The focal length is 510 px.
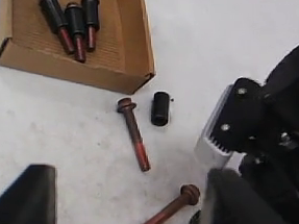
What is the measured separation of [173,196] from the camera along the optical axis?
1.626ft

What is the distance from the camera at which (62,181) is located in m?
0.441

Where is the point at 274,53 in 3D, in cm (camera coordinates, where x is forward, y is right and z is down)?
(72.1, 17.4, -8.2)

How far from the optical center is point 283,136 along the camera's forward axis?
1.141ft

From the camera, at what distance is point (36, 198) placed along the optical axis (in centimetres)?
9.8

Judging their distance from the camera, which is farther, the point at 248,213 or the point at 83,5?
the point at 83,5

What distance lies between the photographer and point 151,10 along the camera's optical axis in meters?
0.630

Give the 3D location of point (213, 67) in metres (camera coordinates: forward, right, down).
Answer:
(0.634, 0.078, -0.055)

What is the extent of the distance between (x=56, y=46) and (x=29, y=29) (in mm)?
32

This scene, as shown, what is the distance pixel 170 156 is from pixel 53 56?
0.507 ft

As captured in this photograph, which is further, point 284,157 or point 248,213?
point 284,157

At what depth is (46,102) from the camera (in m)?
0.474

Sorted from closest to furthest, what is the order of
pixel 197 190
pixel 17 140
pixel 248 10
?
pixel 17 140, pixel 197 190, pixel 248 10

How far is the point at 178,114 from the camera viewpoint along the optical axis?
0.558 meters

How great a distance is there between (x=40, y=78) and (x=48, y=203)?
39.2 centimetres

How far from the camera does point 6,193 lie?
10.0 centimetres

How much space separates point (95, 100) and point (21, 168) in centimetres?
11.1

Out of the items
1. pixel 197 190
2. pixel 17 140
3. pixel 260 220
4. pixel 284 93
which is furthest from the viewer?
pixel 197 190

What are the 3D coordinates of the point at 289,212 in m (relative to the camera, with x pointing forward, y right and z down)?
(0.362, 0.094, 0.067)

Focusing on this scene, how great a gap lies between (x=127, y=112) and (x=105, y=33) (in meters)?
0.106

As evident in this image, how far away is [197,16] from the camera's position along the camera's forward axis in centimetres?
67.5

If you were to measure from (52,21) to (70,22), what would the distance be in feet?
0.060

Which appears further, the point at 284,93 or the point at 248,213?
the point at 284,93
